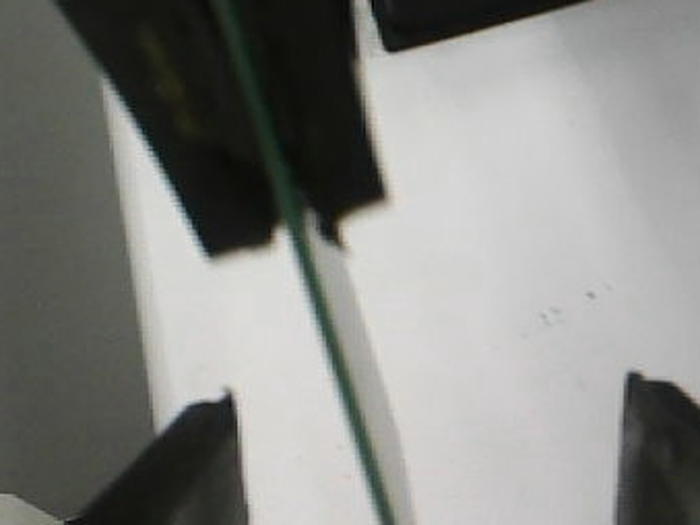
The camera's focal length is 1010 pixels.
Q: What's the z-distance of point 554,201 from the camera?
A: about 33.9 cm
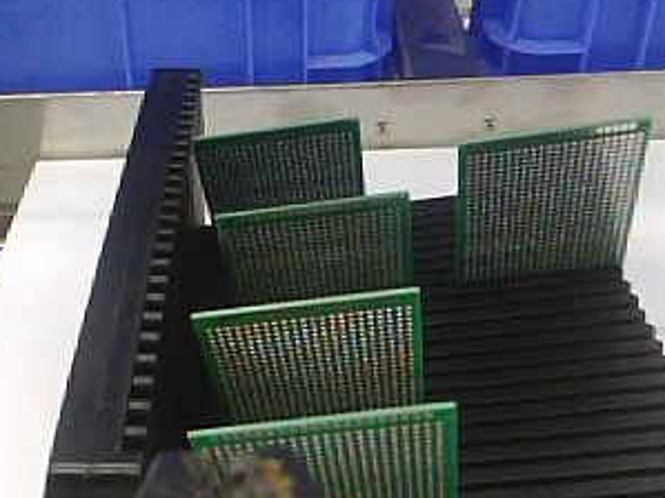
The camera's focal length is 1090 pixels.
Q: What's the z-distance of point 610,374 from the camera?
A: about 36.0 cm
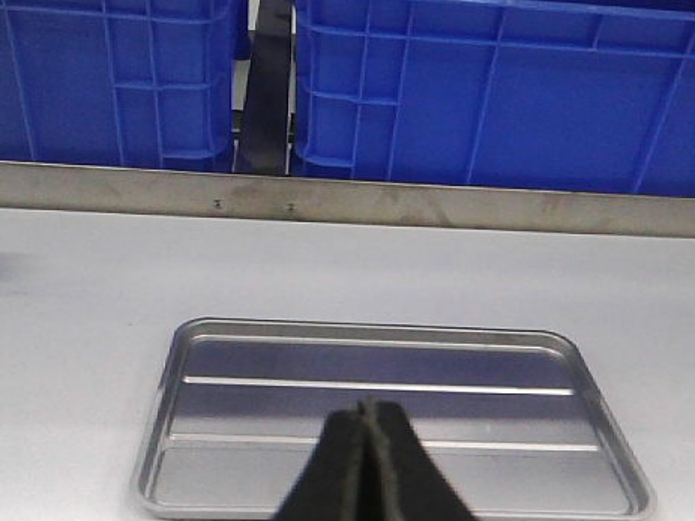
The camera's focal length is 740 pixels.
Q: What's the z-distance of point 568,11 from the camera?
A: about 50.3 cm
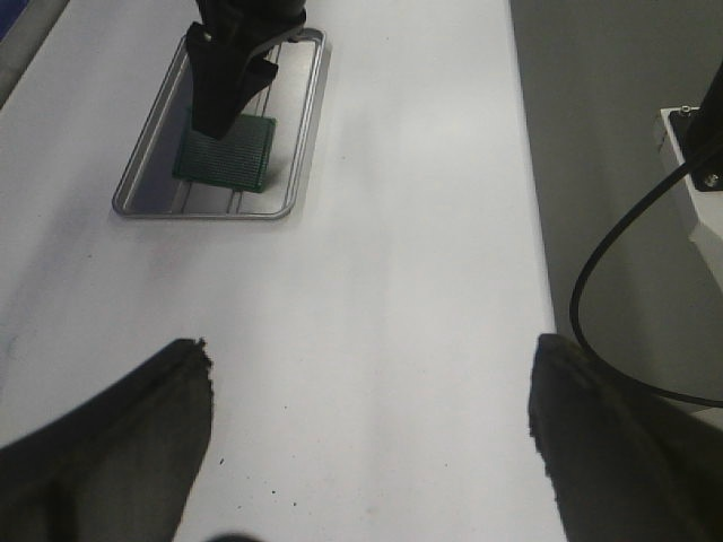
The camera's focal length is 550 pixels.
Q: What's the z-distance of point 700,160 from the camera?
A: about 37.1 cm
